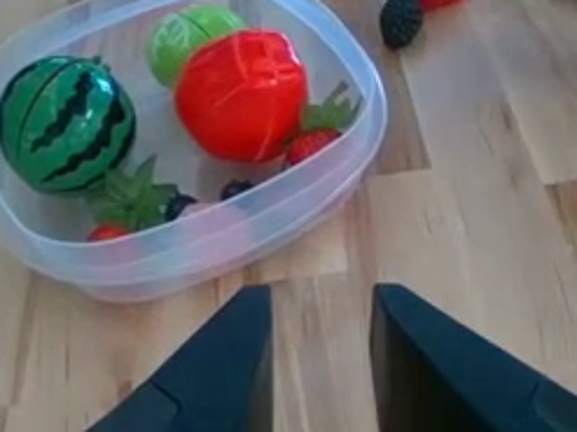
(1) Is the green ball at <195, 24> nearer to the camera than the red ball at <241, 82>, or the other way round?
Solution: the red ball
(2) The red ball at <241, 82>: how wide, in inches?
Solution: about 2.2 inches
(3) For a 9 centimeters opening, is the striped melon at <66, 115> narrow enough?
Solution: yes
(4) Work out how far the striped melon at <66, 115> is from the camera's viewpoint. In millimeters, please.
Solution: about 303 millimeters
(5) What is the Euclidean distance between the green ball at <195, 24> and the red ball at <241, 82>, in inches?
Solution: about 2.6 inches
